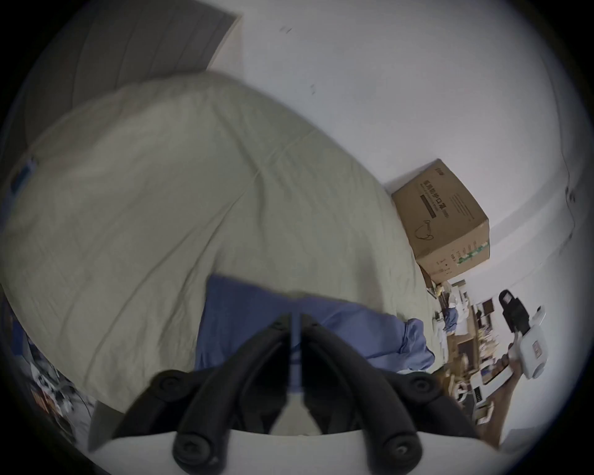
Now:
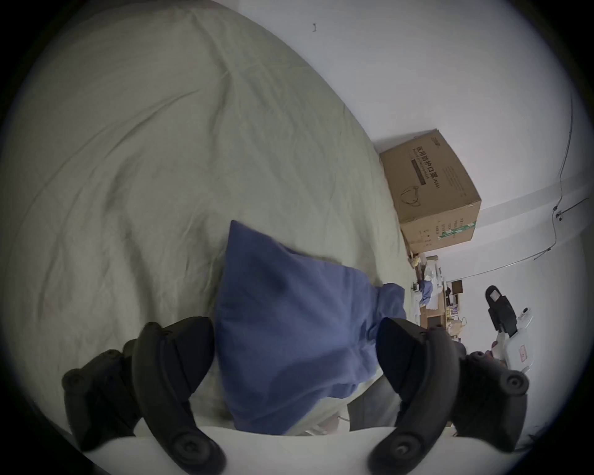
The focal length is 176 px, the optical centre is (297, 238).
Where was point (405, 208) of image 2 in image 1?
[420, 243]
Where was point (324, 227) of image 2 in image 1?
[340, 282]
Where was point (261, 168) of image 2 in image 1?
[294, 248]
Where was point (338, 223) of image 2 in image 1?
[352, 276]
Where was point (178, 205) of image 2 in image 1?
[250, 281]
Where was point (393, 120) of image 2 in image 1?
[397, 162]
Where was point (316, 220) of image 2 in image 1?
[335, 278]
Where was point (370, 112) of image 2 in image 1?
[375, 160]
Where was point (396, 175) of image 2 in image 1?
[408, 213]
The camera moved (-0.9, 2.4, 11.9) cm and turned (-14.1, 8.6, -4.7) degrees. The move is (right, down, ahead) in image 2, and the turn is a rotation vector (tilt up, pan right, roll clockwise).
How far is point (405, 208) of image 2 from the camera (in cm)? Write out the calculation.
Same point in image 1: (420, 243)
Lens distortion: too large to triangulate
Depth by eye ≈ 87.2 cm
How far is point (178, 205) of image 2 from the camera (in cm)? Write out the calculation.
Same point in image 1: (250, 281)
Lens distortion: too large to triangulate
Depth by eye ≈ 12.5 cm
